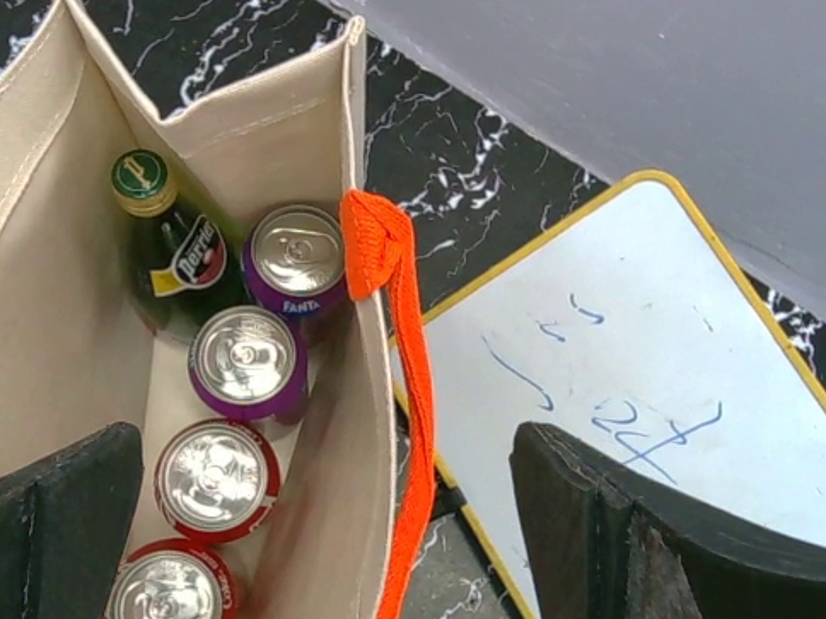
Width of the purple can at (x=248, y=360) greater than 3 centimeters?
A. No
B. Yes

B

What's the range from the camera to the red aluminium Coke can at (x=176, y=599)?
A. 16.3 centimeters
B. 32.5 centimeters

B

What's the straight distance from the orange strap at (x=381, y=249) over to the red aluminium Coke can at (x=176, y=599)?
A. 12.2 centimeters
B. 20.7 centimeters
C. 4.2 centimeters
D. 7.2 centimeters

B

